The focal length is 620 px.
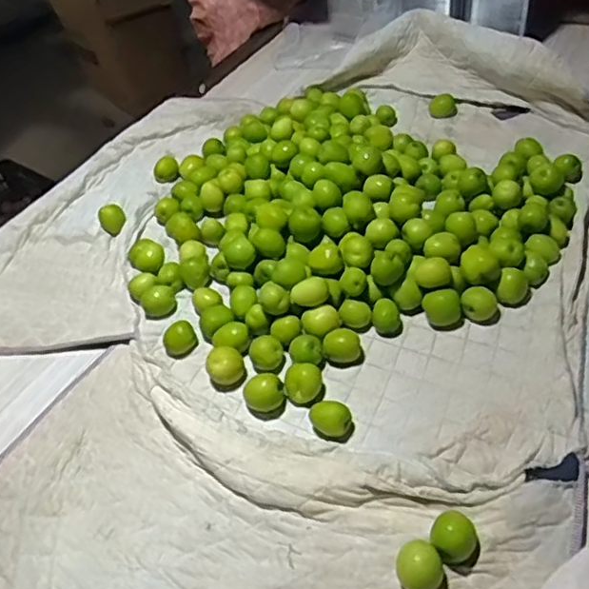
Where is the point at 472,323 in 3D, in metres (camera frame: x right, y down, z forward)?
(0.276, 0.044, 0.944)

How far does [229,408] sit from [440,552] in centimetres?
33.5

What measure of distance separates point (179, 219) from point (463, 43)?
31.47 inches

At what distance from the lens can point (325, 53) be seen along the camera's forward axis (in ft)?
5.44

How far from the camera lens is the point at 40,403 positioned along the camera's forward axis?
0.95 metres

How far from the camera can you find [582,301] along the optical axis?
37.73 inches

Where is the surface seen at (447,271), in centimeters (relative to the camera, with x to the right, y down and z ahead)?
(23.3, -3.5, 92.2)

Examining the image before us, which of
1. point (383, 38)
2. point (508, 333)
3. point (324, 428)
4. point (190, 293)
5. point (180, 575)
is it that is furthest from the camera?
point (383, 38)

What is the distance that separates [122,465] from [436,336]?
1.561 ft

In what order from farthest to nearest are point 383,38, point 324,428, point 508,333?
point 383,38
point 508,333
point 324,428

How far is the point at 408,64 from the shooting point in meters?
1.45

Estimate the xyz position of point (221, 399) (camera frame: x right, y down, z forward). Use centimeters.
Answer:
(-10.1, 14.5, 89.7)

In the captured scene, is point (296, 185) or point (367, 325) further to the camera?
point (296, 185)

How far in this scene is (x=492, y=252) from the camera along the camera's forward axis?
0.95 meters

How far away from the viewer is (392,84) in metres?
1.43

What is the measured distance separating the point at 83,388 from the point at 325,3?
4.172ft

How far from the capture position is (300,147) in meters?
1.19

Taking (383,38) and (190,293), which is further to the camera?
(383,38)

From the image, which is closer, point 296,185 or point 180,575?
point 180,575

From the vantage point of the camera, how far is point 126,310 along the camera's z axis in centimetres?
105.0

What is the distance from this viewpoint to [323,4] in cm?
168.9

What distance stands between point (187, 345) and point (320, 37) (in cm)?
109.3

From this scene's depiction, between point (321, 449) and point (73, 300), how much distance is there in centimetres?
53.5
